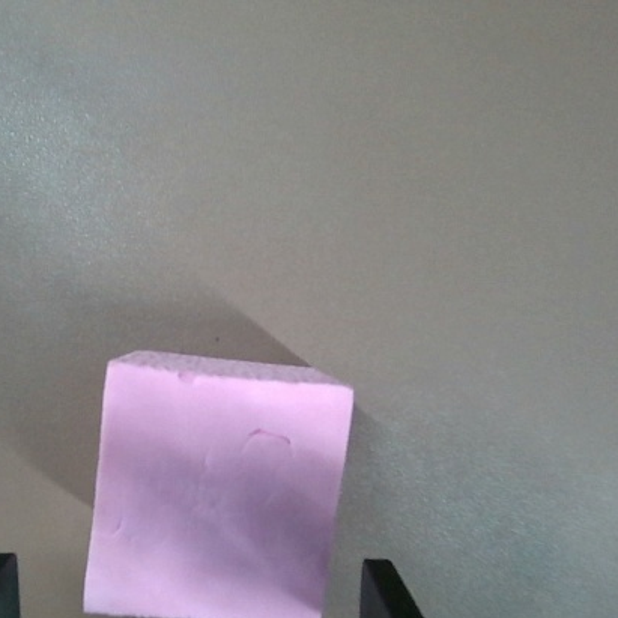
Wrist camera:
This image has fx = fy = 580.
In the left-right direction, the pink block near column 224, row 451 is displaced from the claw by 0.4 in right.
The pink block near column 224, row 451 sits 5.5 in from the camera.
